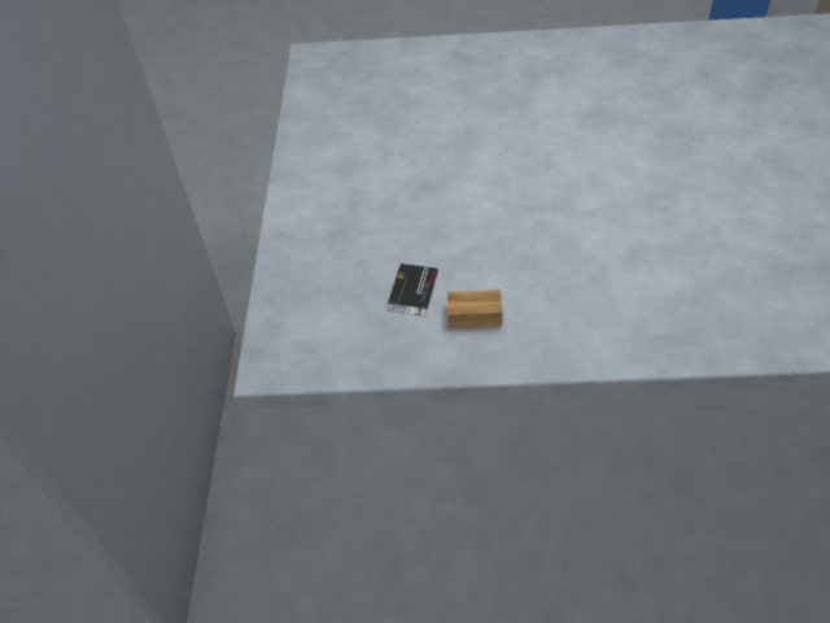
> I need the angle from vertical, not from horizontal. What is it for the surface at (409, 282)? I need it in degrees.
around 90 degrees
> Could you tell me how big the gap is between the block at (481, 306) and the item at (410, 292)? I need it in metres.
around 0.025 metres
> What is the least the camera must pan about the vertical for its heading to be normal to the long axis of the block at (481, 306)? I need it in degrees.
around 0 degrees
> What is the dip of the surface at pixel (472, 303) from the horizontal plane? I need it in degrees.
around 0 degrees
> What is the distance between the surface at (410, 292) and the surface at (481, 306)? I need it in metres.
around 0.109 metres
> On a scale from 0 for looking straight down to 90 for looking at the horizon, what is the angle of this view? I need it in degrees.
around 41 degrees
